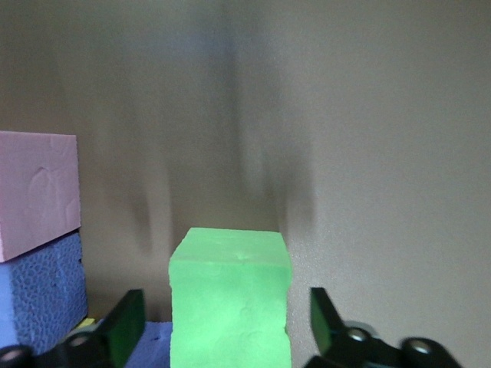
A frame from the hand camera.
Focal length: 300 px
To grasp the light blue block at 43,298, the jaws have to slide left.
